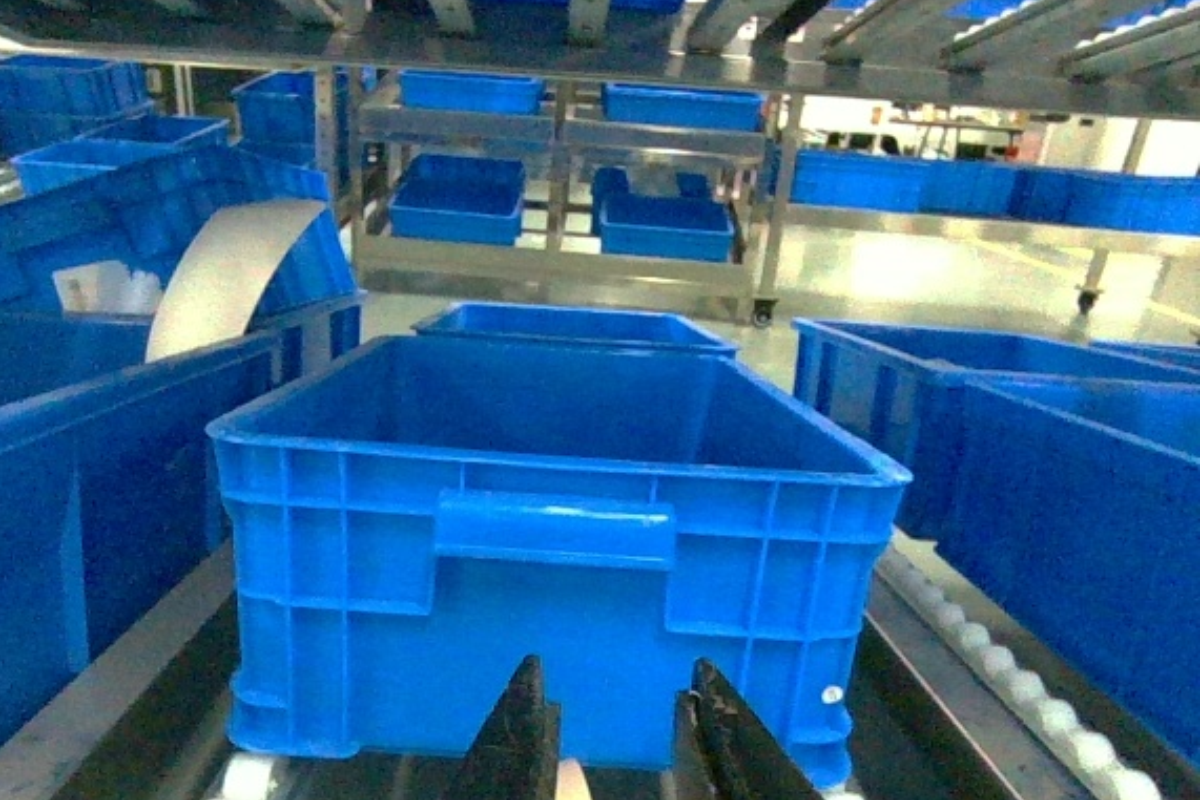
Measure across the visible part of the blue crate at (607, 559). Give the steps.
Physical size ≈ 28.7 cm
Edges: (236, 537), (869, 576)
Size in the image = sqrt((869 - 236)^2 + (576 - 537)^2) = 634 px
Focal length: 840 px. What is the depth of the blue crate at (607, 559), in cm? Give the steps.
Depth = focal length * physical size / size in the image = 840 * 28.7 / 634 = 38.0 cm
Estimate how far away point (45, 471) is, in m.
0.404
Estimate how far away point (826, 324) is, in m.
1.005
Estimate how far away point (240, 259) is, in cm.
73.2
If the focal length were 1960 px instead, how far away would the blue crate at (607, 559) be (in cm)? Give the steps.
Depth = focal length * physical size / size in the image = 1960 * 28.7 / 634 = 88.7 cm
